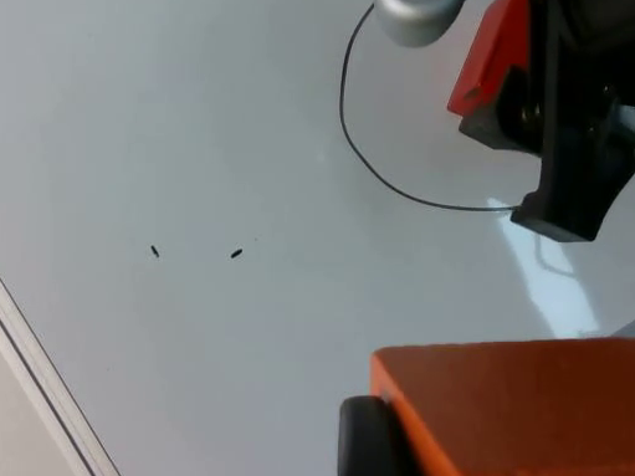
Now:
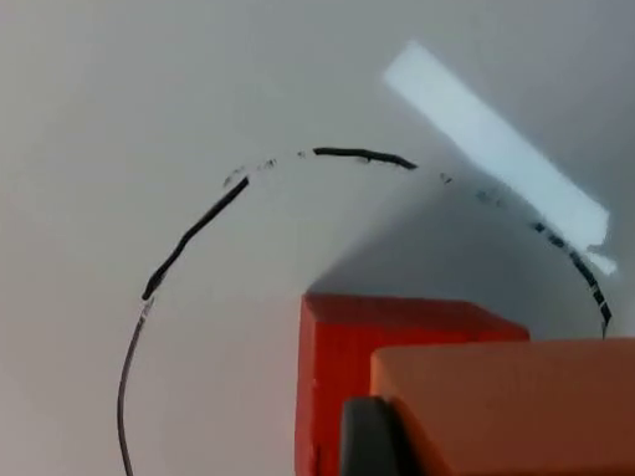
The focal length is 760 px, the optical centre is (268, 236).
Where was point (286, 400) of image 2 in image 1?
[450, 76]
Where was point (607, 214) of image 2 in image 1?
out of view
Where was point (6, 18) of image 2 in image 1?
out of view
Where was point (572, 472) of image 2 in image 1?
on the gripper
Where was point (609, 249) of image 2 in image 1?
out of view
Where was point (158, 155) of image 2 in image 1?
out of view
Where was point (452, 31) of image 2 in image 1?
out of view
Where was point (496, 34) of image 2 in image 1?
out of view
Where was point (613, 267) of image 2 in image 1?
out of view
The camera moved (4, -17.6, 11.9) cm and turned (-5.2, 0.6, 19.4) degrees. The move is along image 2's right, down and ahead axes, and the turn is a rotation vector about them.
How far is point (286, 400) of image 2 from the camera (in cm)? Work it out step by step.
Same point in image 1: (450, 76)
Lens distortion: small
Corrected for the turn = (450, 76) rotated by (5.2, -0.6, -19.4) degrees = (370, -48)
Shift in y = -48 - 400 = -448 px
Pixels from centre = -48 - 236 = -284 px
Depth = (focal length * move down - pixels from centre * move ahead) / shift = (760 * (-17.6) - (-284) * 11.9) / (-448) = (-13376 - (-3379.6)) / (-448) = -9996.4 / (-448) = 22.3 cm
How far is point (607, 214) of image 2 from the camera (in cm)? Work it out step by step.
Same point in image 1: out of view, so can't triangulate
Depth by eye ~ 22.3 cm
